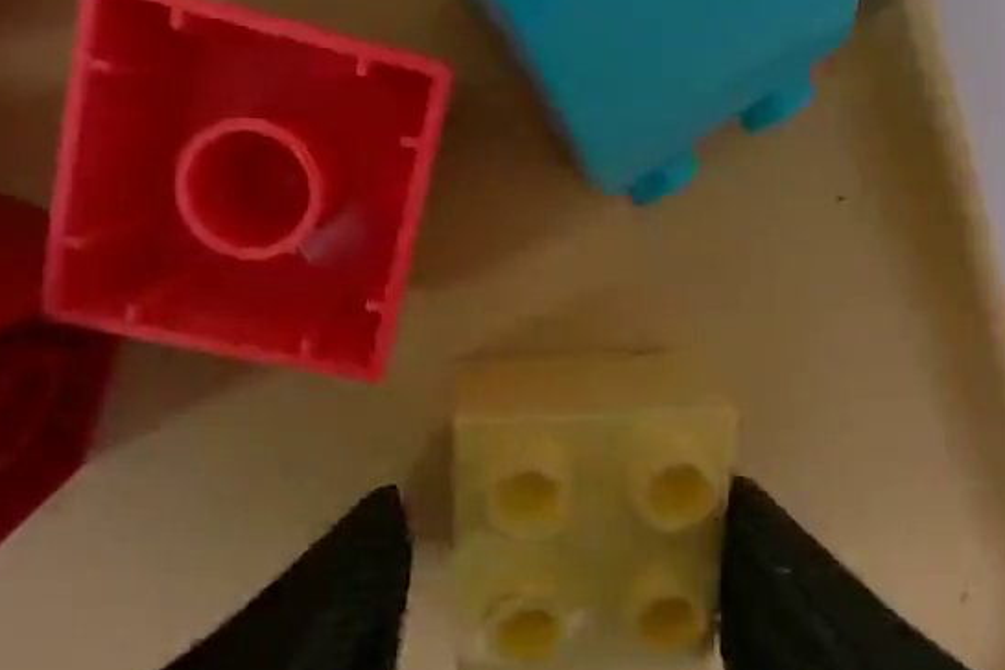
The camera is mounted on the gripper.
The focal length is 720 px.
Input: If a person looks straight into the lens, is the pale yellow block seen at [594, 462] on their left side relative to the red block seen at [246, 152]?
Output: Yes
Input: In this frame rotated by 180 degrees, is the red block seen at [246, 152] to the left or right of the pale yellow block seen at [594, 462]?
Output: Right
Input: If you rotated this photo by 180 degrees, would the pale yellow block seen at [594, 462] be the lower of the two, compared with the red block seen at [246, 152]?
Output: No
